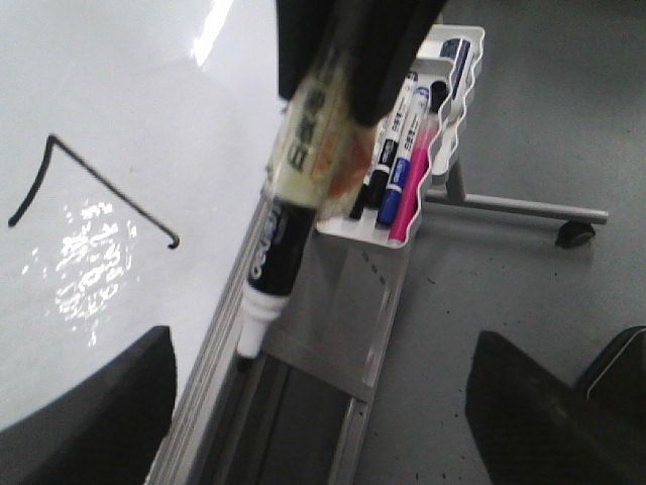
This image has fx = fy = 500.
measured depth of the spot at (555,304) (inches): 39.1
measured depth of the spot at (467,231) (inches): 43.9
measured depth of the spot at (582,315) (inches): 38.2
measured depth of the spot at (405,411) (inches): 39.1
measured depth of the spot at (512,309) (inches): 39.9
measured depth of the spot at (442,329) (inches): 41.0
